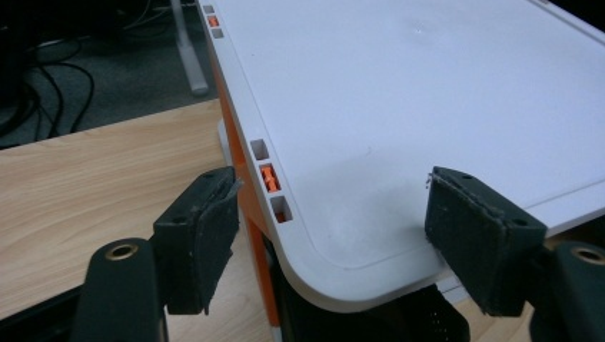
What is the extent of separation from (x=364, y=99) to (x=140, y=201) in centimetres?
25.4

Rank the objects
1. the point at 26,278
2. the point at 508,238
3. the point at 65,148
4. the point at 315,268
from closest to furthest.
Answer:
the point at 508,238
the point at 315,268
the point at 26,278
the point at 65,148

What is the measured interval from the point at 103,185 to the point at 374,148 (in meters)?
0.286

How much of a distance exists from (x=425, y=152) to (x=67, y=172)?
1.085 feet

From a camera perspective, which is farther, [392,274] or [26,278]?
[26,278]

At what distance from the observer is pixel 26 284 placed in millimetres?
229

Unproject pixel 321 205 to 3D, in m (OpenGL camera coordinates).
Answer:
(0.007, -0.013, -0.118)

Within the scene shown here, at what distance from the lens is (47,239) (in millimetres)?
256

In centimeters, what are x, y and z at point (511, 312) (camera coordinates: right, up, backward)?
(4.8, -3.2, -7.0)

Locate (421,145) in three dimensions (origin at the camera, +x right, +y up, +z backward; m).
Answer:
(0.060, 0.013, -0.158)

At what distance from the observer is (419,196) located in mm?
126

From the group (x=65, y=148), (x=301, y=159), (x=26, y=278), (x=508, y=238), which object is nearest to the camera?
(x=508, y=238)

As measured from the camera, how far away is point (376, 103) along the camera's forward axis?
17.6cm

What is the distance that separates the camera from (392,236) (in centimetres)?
10.6

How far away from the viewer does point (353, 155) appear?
14.7 centimetres

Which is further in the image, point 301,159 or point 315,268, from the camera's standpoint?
point 301,159

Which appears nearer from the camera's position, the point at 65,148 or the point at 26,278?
the point at 26,278

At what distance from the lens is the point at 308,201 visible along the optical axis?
11.9 centimetres

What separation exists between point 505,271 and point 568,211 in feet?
0.244

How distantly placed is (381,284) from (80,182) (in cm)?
32.3

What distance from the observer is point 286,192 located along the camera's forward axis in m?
0.110

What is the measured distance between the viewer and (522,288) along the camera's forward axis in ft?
0.226

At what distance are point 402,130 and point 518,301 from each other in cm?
10.7
